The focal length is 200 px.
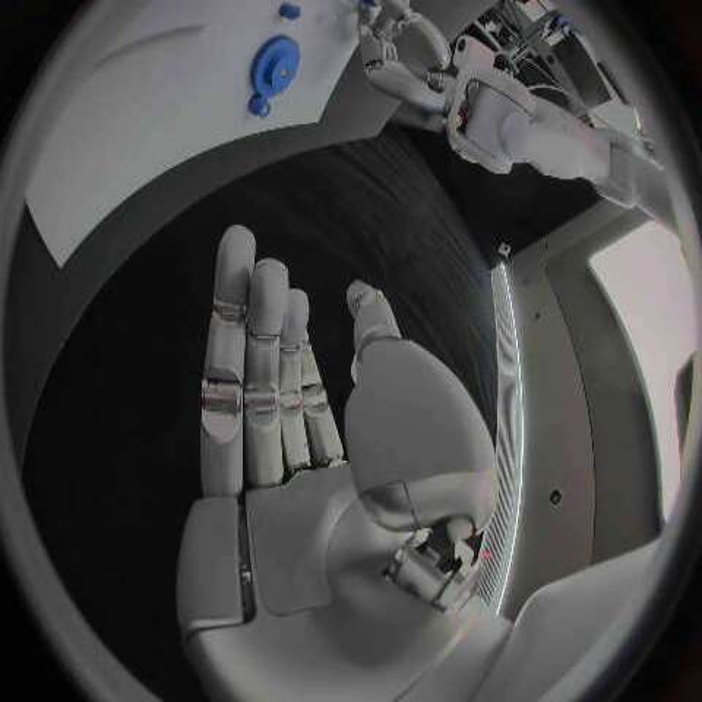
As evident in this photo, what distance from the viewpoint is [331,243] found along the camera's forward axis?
756 millimetres

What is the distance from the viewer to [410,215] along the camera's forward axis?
1154 mm

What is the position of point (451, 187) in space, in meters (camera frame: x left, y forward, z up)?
(-1.175, 1.720, 1.442)

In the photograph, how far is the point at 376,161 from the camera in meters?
1.106

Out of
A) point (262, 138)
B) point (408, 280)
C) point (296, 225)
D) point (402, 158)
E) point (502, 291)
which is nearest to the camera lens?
point (262, 138)

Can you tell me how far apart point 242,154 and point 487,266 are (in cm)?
277.0

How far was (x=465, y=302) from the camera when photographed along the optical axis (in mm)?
1355

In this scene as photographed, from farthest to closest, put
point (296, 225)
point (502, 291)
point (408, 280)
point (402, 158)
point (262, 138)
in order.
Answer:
point (502, 291) > point (402, 158) > point (408, 280) > point (296, 225) > point (262, 138)

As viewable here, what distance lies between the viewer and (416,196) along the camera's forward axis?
1281mm

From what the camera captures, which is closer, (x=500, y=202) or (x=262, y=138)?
(x=262, y=138)

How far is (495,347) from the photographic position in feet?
5.131

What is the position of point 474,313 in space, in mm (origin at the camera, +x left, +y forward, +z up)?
(-1067, 1413, 241)

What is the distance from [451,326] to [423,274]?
326 millimetres

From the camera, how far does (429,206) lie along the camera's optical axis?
1374 mm

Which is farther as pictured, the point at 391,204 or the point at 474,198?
the point at 474,198

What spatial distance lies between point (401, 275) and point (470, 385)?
745 mm

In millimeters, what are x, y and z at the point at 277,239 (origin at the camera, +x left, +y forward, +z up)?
(239, 627, 312)

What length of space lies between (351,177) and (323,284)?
620 mm

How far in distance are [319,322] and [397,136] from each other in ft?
6.100

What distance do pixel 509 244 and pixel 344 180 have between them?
2.213 m

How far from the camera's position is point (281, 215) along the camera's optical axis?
65.4cm

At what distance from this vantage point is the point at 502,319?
1678 mm

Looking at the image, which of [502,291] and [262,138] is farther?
[502,291]
